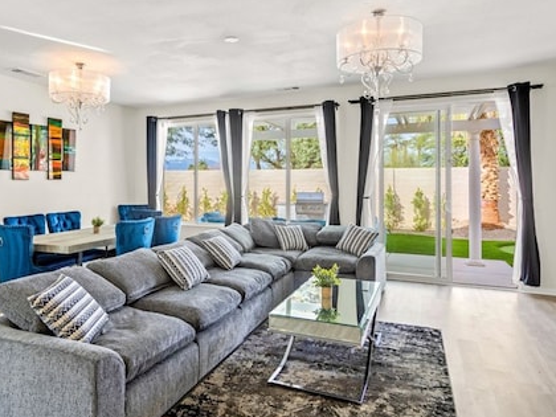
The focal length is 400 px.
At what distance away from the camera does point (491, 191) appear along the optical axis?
743 cm

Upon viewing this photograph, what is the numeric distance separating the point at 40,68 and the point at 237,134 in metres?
3.08

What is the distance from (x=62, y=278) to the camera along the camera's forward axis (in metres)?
2.42

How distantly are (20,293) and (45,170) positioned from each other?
409cm

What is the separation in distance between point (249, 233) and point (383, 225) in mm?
2091

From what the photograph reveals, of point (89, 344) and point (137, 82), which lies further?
point (137, 82)

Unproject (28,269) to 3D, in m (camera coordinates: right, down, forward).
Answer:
(-2.56, 0.62, 3.87)

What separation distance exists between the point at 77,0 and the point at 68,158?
12.2ft

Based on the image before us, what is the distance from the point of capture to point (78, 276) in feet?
8.72

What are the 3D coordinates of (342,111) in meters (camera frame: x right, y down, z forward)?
(0.96, -1.49, 6.15)

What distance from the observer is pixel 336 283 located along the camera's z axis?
3.27 metres

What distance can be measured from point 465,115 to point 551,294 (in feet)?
8.51

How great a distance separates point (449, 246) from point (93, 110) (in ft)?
19.7

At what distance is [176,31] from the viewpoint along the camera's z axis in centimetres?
360

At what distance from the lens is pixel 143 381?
7.16ft

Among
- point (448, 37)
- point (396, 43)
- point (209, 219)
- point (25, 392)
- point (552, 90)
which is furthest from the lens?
point (209, 219)

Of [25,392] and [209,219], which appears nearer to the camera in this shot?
[25,392]

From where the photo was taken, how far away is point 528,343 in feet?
12.4

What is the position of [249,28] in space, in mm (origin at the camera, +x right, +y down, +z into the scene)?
(-274, -1673, 3602)

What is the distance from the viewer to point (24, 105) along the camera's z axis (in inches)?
208

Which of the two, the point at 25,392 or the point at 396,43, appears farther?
the point at 396,43

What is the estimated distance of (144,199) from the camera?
7472mm

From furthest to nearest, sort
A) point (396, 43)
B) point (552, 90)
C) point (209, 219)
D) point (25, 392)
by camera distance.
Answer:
1. point (209, 219)
2. point (552, 90)
3. point (396, 43)
4. point (25, 392)
